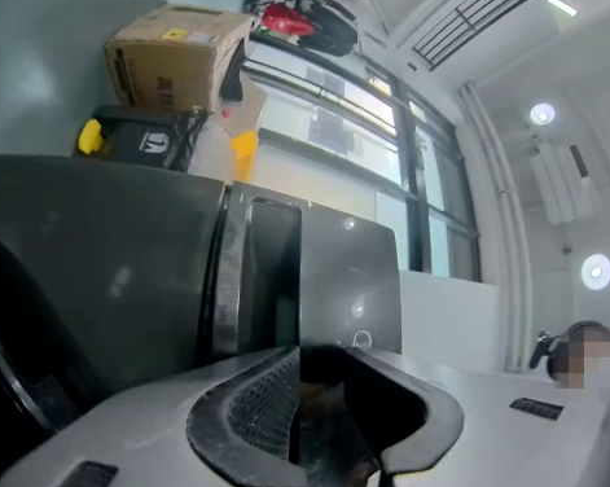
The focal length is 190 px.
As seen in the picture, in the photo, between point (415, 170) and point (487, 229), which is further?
point (487, 229)

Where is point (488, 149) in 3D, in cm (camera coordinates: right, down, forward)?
(392.0, -208.1, 301.5)

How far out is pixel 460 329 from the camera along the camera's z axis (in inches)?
65.82

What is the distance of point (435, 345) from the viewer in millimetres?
1470

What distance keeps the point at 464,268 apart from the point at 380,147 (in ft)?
7.814

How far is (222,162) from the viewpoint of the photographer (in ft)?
2.241

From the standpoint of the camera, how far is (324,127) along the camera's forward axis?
1836 millimetres

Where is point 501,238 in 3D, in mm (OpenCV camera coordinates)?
(3624, -110, 2667)

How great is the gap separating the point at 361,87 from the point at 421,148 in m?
1.219

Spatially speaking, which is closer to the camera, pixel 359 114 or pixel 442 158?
pixel 359 114

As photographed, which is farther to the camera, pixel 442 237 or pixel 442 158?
pixel 442 158

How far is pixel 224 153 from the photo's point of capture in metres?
0.688

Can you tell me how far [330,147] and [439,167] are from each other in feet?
7.683

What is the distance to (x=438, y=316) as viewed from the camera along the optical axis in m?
1.545

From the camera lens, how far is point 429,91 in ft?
9.845

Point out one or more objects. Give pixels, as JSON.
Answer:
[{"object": "detergent drawer", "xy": [345, 290]}]

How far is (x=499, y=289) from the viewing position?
2.355 meters

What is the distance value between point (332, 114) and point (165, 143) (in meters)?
1.883
